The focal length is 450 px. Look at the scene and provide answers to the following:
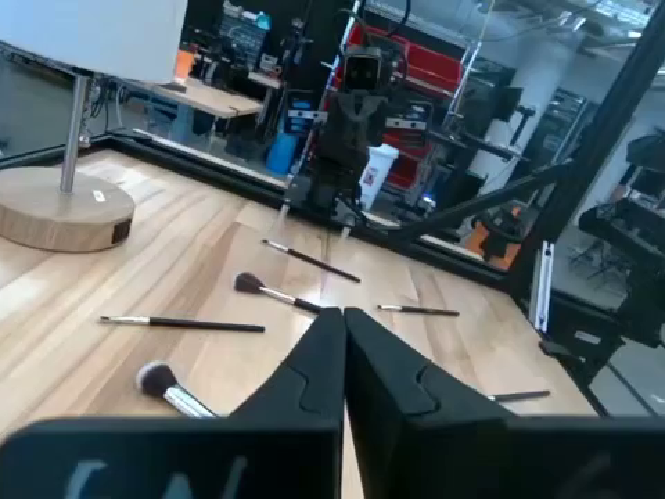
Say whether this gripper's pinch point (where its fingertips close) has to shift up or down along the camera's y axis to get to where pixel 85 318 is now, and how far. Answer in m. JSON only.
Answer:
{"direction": "down", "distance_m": 0.034}

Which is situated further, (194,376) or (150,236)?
(150,236)

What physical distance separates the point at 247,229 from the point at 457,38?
3.590 metres

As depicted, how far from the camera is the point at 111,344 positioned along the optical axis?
1.061 feet

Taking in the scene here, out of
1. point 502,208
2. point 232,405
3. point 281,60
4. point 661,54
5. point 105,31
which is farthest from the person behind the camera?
point 281,60

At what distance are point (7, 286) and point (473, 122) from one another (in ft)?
12.178

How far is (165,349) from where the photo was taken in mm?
341

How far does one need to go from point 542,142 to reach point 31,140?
3.582m

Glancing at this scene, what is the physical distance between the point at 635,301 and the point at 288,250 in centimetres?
64.5

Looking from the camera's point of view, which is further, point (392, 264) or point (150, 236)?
point (392, 264)

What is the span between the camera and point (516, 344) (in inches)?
23.74

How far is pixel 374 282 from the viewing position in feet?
2.010

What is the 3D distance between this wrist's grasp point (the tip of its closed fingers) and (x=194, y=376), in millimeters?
253

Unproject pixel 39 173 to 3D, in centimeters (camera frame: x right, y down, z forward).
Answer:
(-31.5, -8.1, 46.1)

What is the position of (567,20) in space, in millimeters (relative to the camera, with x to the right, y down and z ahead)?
(1789, -1754, 3543)

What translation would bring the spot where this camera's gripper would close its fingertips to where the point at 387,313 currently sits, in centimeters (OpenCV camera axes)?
(6.1, 5.7, 43.1)

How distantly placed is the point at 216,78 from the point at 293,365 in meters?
2.667

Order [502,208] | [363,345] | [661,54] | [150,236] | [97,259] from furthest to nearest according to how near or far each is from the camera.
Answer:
[502,208] → [661,54] → [150,236] → [97,259] → [363,345]

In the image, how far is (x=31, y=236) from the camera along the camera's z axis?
0.390m

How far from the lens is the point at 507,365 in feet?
1.770

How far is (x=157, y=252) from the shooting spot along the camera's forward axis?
0.468 metres

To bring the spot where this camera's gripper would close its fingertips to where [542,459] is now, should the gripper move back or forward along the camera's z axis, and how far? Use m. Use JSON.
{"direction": "back", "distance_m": 0.074}

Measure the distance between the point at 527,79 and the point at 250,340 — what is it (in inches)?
153.44

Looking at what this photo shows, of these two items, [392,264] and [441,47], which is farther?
[441,47]

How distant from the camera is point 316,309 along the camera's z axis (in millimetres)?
483

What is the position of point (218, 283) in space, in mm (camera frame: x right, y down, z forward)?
(-119, 35, 459)

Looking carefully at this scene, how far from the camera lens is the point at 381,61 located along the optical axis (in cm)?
55.7
